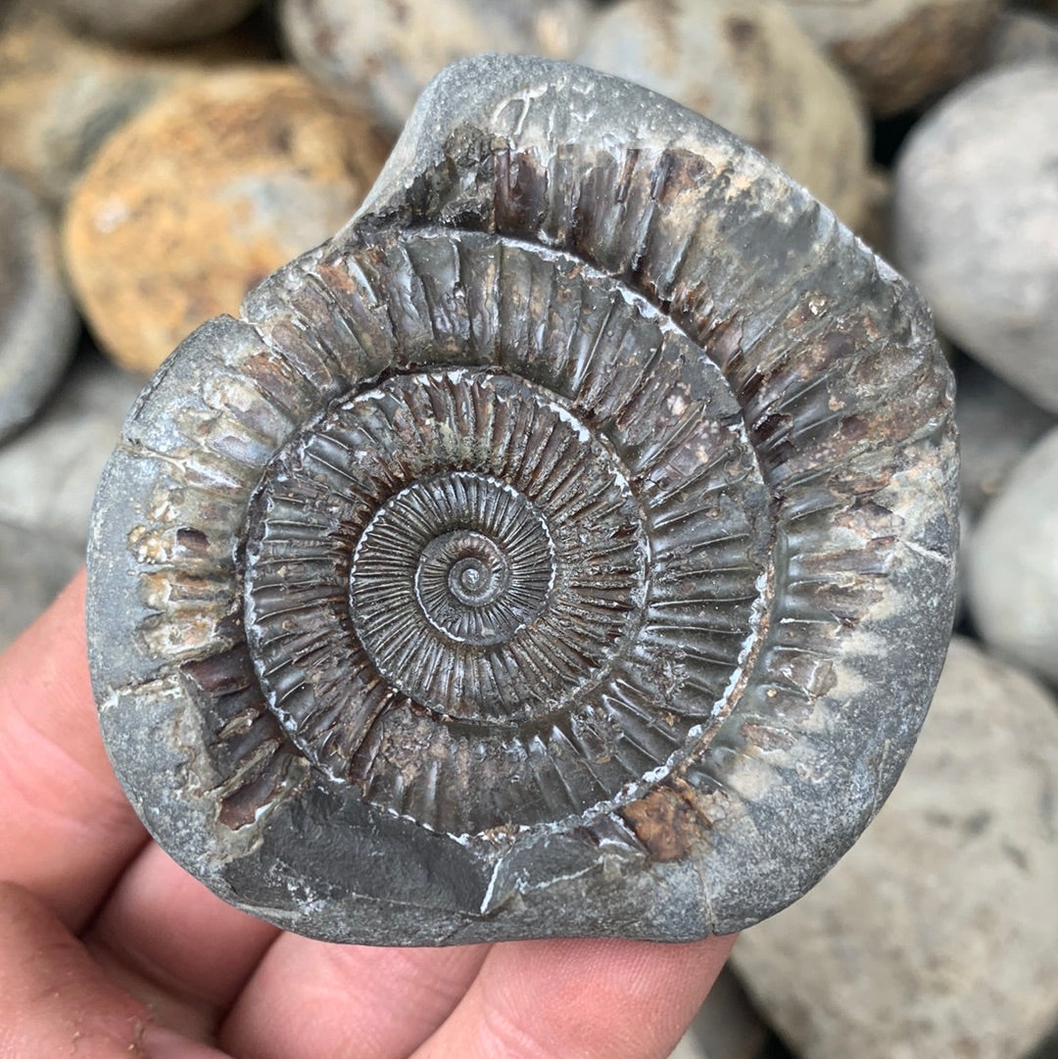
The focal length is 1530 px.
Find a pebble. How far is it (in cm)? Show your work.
Location: (210, 204)
Edges: (82, 305), (340, 105)
Apparent size = √((340 − 82)² + (305 − 105)²) = 326 px
Physical size ≈ 6.5 cm
Distance = focal length × physical size ÷ apparent size = 1530 × 6.5 ÷ 326 = 30.5 cm
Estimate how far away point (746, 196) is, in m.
0.21
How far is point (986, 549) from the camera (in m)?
0.32
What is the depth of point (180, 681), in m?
0.21
